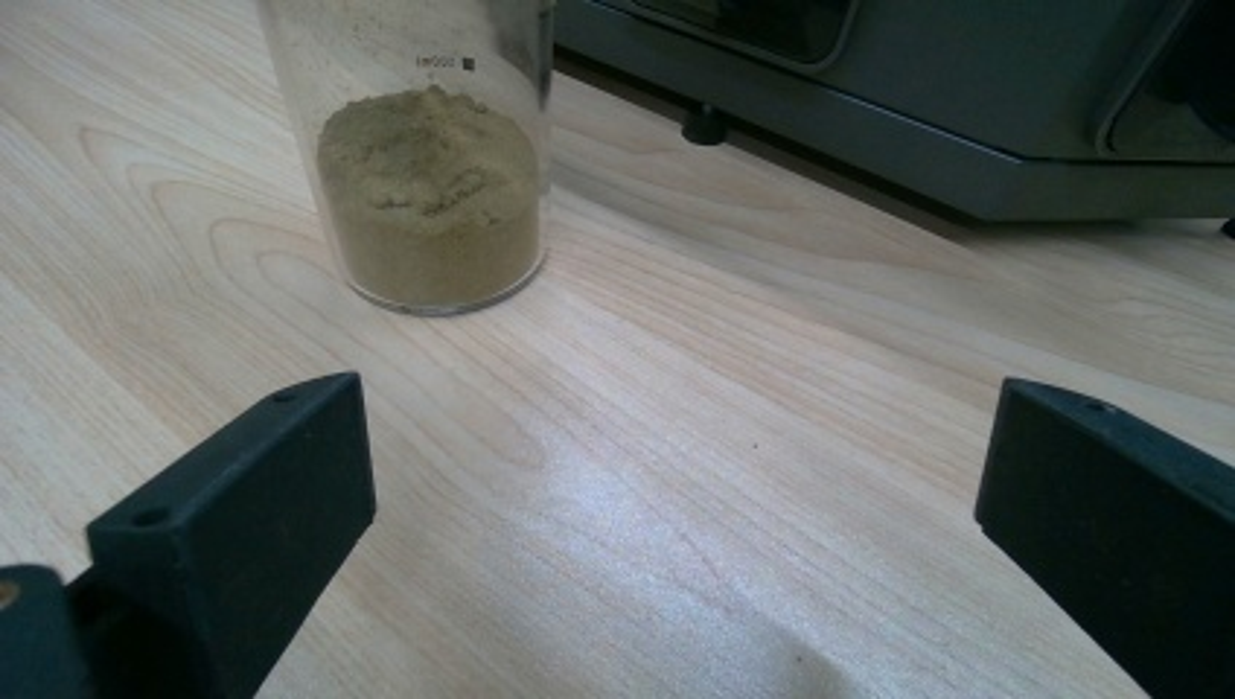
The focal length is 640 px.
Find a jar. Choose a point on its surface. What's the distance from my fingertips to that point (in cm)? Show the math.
Where the fingertips would meet: at (667, 386), depth ≈ 11.2 cm
Jar: at (415, 77), depth ≈ 10.2 cm
Forward = object depth - fingertip depth = 10.2 - 11.2 = -1.0 cm
Right of the fingertips ≈ -4.1 cm
Down from the fingertips ≈ -5.0 cm
Distance = √(forward² + right² + down²) = √((-1.0)² + (-4.1)² + (-5.0)²) = 6.5 cm
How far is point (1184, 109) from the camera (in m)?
0.137
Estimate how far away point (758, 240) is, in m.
0.161
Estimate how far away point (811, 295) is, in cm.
14.8
